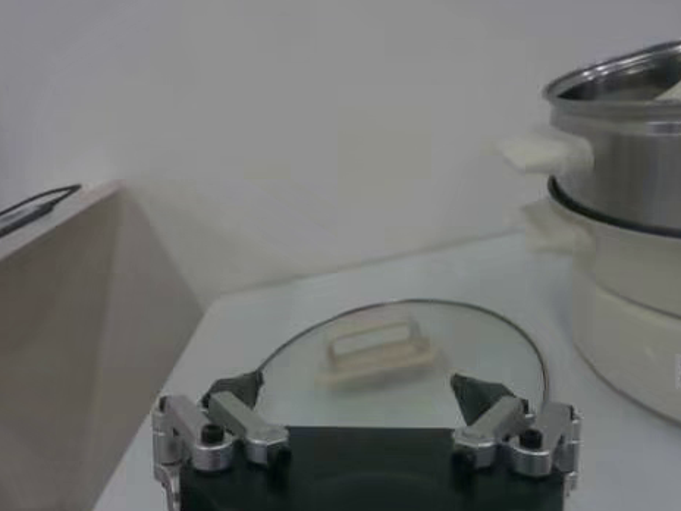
<question>I'm trying to figure out if pixel 239,47 or pixel 222,477 is closer to the camera. Which?</question>
<answer>pixel 222,477</answer>
<question>From where this photo was taken, how far away is pixel 372,52?</question>
<answer>~58.9 cm</answer>
<question>How far away does pixel 366,294 sit from the point where this was shot?</question>
<answer>~61.5 cm</answer>
<question>Report the depth value at pixel 438,206.</question>
<answer>~66.0 cm</answer>
<question>is pixel 345,444 behind pixel 395,204 depth-wise</question>
<answer>nope</answer>
<question>Between pixel 366,294 and pixel 438,206, what's the distance?</question>
<answer>~16.0 cm</answer>
